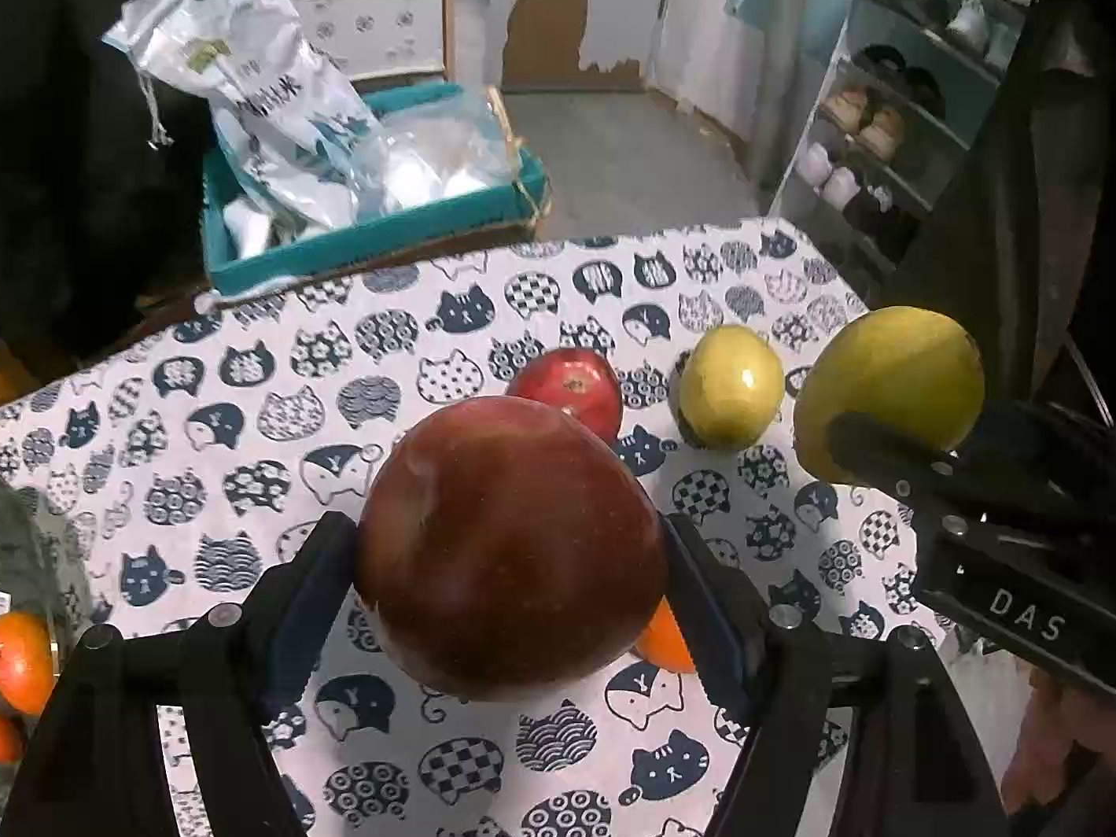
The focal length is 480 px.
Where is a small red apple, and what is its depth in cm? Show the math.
Location: (576, 381)
Edges: (531, 362), (621, 407)
Size in pixels = √((621 − 531)² + (407 − 362)²) = 101 px
Actual size ≈ 5.5 cm
Distance from the camera = focal length × actual size ÷ size in pixels = 480 × 5.5 ÷ 101 = 26.1 cm
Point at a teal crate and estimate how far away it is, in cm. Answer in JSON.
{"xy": [349, 247], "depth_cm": 42.0}
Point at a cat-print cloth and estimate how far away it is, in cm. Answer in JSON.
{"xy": [192, 460], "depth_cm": 24.4}
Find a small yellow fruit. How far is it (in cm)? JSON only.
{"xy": [734, 378], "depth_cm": 26.5}
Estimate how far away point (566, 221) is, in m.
1.014
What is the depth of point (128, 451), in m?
0.236
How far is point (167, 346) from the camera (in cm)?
27.9
